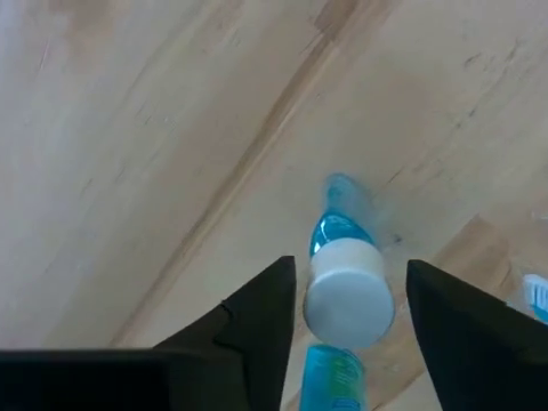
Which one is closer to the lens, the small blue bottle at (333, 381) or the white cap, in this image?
the white cap
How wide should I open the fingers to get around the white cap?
2.1 centimeters
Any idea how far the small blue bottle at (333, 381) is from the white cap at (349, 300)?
11.5 centimeters
